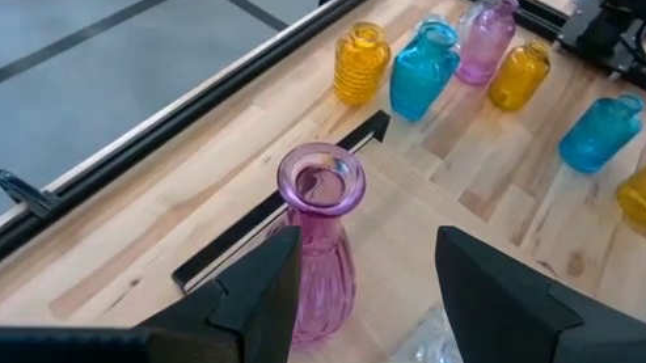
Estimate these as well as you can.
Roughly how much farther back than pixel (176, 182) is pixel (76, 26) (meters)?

1.380 m

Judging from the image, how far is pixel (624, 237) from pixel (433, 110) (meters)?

0.293 m

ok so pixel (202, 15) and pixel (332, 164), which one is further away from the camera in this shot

pixel (202, 15)

